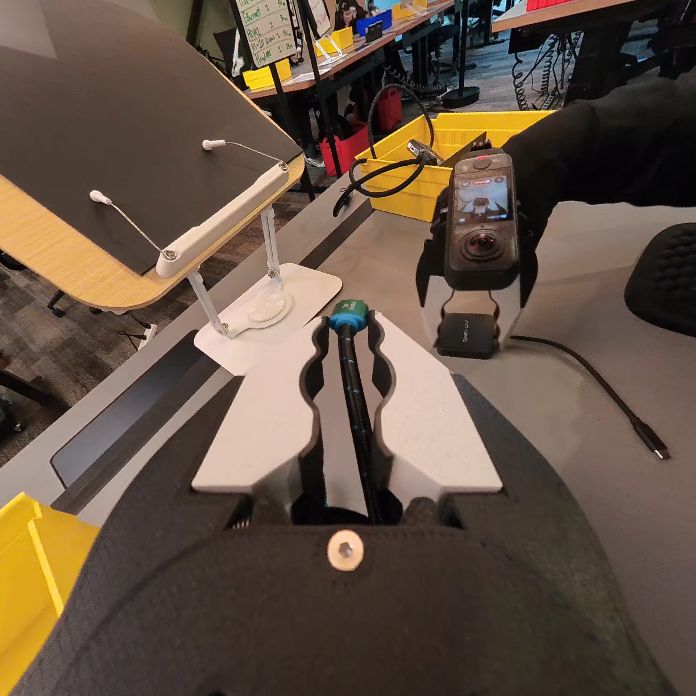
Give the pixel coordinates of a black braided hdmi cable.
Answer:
(354, 392)

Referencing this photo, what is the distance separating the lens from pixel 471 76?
3706mm

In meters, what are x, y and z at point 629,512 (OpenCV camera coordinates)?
(0.214, 0.125, 0.222)

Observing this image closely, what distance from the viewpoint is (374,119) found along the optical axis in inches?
119.75

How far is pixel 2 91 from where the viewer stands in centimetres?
27.5

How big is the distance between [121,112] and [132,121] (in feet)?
0.05

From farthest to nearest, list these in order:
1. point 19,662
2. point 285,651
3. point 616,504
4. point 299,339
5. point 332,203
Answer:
point 332,203, point 19,662, point 616,504, point 299,339, point 285,651

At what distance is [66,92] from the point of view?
11.80 inches

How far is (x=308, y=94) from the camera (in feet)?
6.58

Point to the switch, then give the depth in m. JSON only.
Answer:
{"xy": [466, 334], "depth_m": 0.344}

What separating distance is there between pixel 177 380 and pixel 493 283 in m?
0.43

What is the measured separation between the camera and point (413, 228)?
53.5 centimetres

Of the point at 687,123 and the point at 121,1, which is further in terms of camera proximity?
the point at 121,1

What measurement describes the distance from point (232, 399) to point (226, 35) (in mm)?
3467

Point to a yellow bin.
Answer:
(410, 188)

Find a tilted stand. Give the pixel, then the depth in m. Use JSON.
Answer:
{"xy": [113, 150], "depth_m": 0.301}

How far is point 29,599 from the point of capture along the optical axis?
0.26 meters

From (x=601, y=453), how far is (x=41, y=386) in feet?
7.97

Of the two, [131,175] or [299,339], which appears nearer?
[299,339]

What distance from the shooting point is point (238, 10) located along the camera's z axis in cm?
90.8

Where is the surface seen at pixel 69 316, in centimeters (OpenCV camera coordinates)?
(-203.9, -23.2, 213.7)
